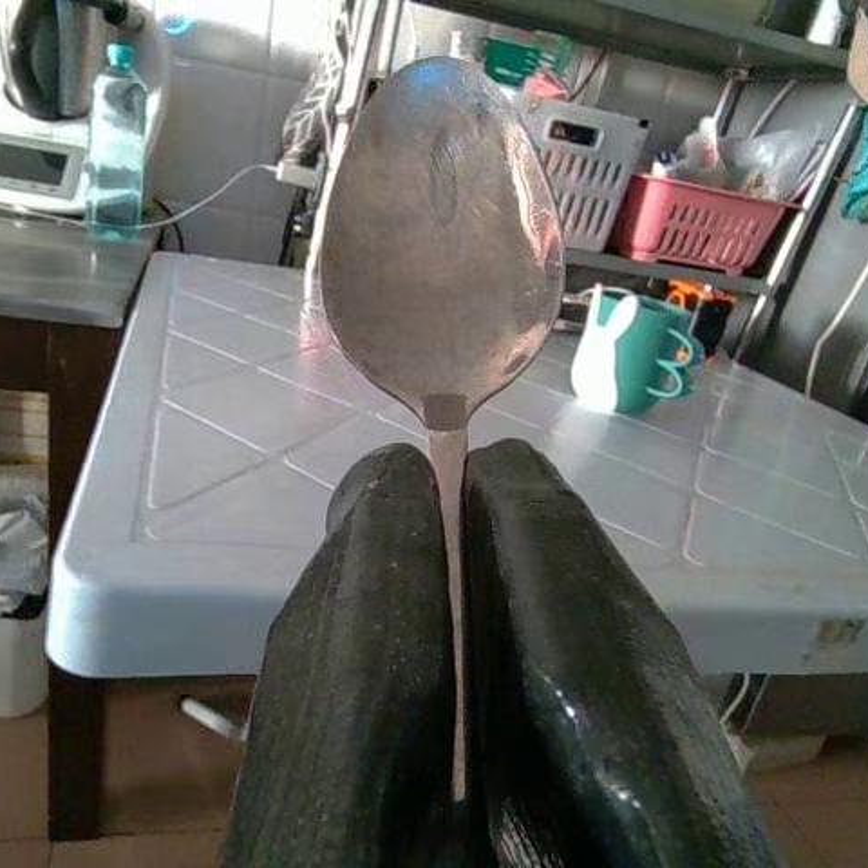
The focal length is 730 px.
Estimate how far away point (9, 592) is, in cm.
98.9
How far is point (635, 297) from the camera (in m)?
0.575
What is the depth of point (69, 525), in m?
0.304
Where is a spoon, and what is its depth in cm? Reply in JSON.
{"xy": [440, 266], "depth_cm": 11.9}
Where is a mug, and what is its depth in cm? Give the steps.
Location: (637, 351)
Opposite edges: (623, 411), (655, 300)
Apparent size = sqrt((655 - 623)**2 + (411 - 300)**2) = 116 px
Physical size ~ 9.4 cm
Distance from the camera = focal length * physical size / apparent size = 730 * 9.4 / 116 = 59.2 cm
